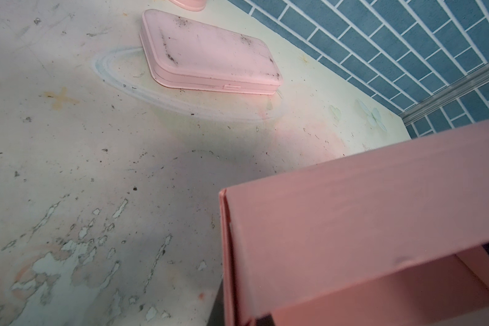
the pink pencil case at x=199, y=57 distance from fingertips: 238 millimeters
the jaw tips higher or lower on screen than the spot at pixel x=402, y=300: higher
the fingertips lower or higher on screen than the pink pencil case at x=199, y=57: lower
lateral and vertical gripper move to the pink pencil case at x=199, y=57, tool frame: left by 44 millimeters, up by 81 millimeters
